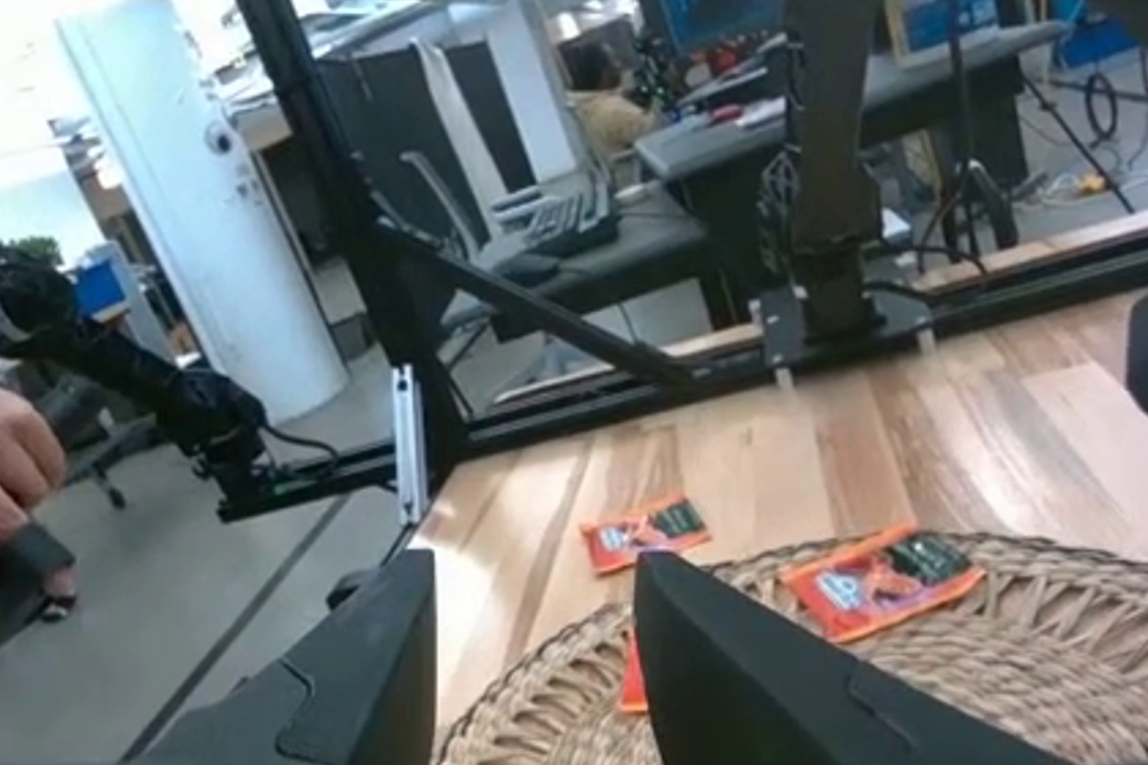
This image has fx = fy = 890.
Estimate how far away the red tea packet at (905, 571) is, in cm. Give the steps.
Actual size ≈ 7.8 cm
Edge pixels: (811, 610), (957, 550)
Size in pixels = √((957 - 811)² + (610 - 550)²) = 158 px
Depth = focal length × actual size / size in pixels = 890 × 7.8 / 158 = 43.9 cm
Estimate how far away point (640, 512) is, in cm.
60.5
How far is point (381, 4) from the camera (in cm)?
480.6
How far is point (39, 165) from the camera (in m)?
4.38
